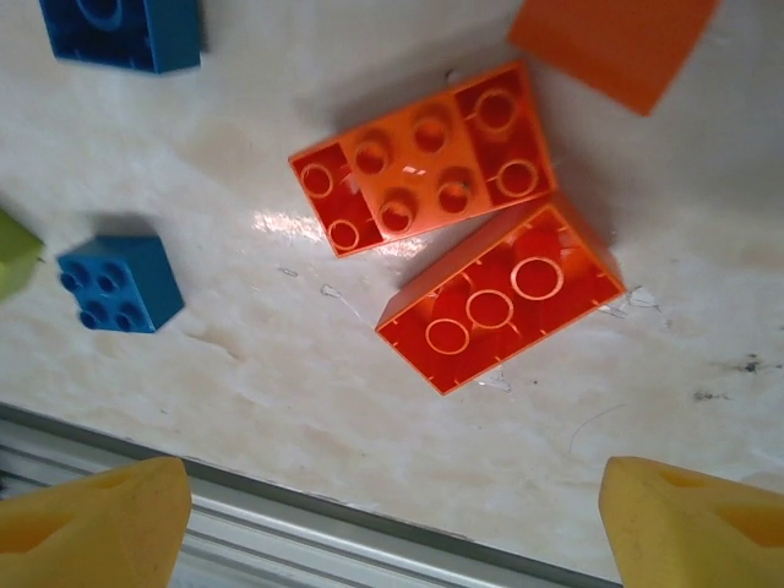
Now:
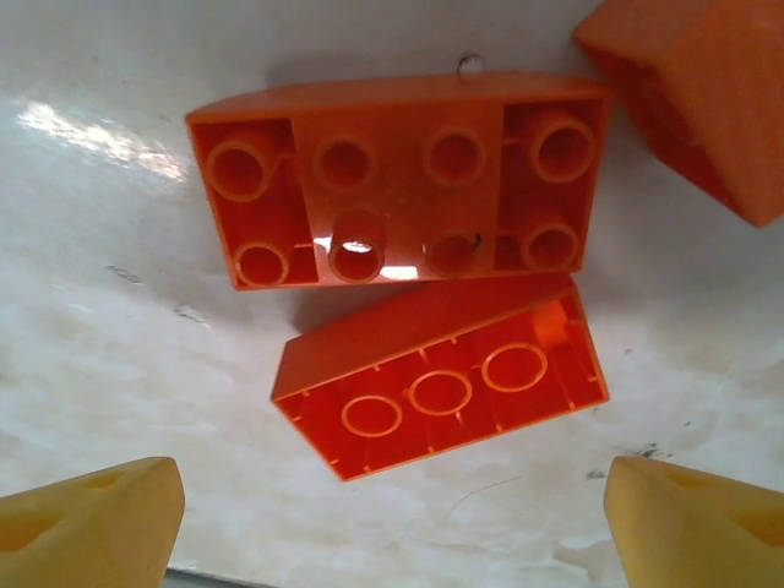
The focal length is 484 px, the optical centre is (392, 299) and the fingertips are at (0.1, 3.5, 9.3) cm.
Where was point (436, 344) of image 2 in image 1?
[467, 267]
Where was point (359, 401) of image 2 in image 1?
[434, 324]
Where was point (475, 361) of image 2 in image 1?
[510, 280]
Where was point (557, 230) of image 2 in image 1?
[515, 164]
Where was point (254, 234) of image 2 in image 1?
[335, 216]
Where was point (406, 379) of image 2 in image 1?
[461, 301]
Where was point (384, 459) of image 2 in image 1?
[466, 372]
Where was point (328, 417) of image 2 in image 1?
[418, 341]
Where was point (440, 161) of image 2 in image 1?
[424, 142]
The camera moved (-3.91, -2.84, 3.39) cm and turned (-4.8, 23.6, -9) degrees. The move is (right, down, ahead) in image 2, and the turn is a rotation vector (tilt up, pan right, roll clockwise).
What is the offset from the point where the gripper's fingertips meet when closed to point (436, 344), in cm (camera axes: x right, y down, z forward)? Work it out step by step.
In image 1: (467, 267)
Lens distortion: small
With the camera's turn undone = (467, 267) rotated by (4.8, -23.6, 9) degrees = (272, 221)
Disparity in x = 272 - 436 = -164 px
Pixels from centre = 272 - 392 = -120 px
Depth = (focal length × move right - pixels from centre × move ahead) / disparity = (484 × (-3.91) - (-120) × 3.39) / (-164) = (-1892.44 - (-406.8)) / (-164) = -1485.64 / (-164) = 9.1 cm
Right of the camera = (x - centre x) × depth / focal length = (436 - 392) × 9.1 / 484 = 0.8 cm
Down from the camera = (y - centre y) × depth / focal length = (344 - 299) × 9.1 / 484 = 0.8 cm
Offset = (right, down, depth) - fingertips = (0.8, 0.8, 9.1) - (0.1, 3.5, 9.3) = (0.7, -2.7, -0.2) cm
Would the fingertips close on that exact spot? no
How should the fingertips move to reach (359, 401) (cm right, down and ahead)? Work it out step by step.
In image 1: (434, 324)
Lens distortion: small
With the camera's turn undone = (434, 324) rotated by (4.8, -23.6, 9) degrees = (228, 273)
Disparity in x = 228 - 359 = -131 px
Pixels from centre = 228 - 392 = -164 px
Depth = (focal length × move right - pixels from centre × move ahead) / disparity = (484 × (-3.91) - (-164) × 3.39) / (-131) = (-1892.44 - (-555.96)) / (-131) = -1336.48 / (-131) = 10.2 cm
Right of the camera = (x - centre x) × depth / focal length = (359 - 392) × 10.2 / 484 = -0.7 cm
Down from the camera = (y - centre y) × depth / focal length = (401 - 299) × 10.2 / 484 = 2.1 cm
Offset = (right, down, depth) - fingertips = (-0.7, 2.1, 10.2) - (0.1, 3.5, 9.3) = (-0.8, -1.4, 0.9) cm
Would the fingertips close on that exact spot? maybe
